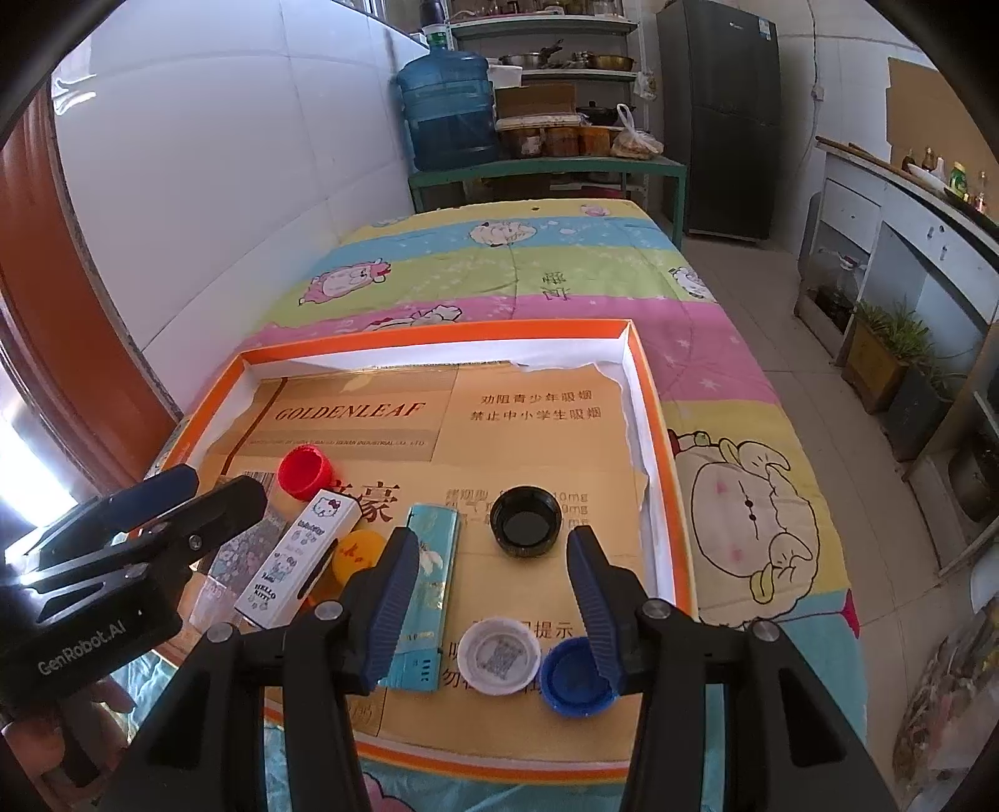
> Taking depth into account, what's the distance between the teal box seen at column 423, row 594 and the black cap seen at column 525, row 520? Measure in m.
0.053
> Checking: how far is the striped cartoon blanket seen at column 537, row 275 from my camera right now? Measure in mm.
342
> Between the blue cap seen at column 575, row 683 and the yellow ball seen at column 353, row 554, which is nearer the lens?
blue cap
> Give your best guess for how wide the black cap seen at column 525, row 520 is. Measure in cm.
3.1
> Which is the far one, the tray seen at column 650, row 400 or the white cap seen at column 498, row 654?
tray
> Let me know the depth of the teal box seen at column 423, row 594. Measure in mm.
141
